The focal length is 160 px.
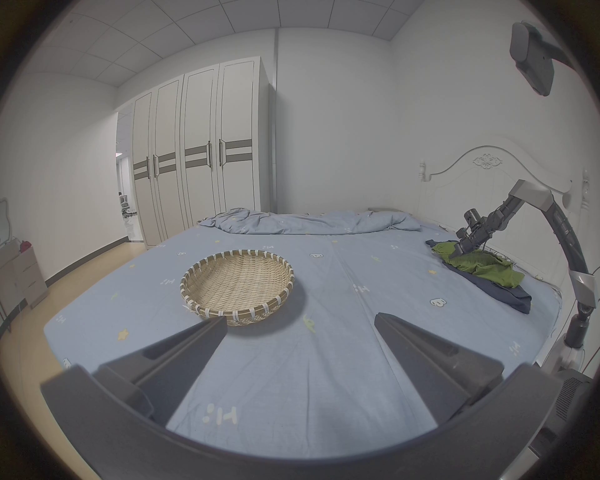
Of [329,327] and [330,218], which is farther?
[330,218]

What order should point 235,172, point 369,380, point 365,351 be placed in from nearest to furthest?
1. point 369,380
2. point 365,351
3. point 235,172

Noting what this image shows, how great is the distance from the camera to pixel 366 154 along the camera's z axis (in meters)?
1.68

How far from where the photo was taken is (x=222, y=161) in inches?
49.29

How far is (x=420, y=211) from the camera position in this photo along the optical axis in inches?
52.71

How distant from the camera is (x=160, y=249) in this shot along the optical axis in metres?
0.67

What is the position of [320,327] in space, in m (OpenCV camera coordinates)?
(0.043, 0.183, 0.315)

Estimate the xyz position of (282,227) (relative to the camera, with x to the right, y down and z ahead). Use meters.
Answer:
(-0.100, -0.069, 0.920)

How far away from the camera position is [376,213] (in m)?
1.10

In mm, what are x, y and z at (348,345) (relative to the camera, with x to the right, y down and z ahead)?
(91, 200, 268)

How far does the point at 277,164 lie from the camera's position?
5.672 feet

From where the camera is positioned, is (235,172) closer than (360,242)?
No

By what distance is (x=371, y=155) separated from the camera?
1.68m

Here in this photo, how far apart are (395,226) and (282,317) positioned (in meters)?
1.02

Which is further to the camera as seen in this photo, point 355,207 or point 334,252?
point 355,207

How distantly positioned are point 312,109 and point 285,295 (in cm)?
197.2

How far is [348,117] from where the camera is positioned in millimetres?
1524

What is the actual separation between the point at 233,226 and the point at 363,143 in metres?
1.68

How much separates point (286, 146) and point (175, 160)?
116.8cm

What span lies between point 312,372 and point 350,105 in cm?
221.7

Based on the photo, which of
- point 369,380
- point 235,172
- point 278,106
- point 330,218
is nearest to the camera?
point 369,380

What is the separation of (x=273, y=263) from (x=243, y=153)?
1.18 m

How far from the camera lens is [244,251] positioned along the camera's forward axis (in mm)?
494
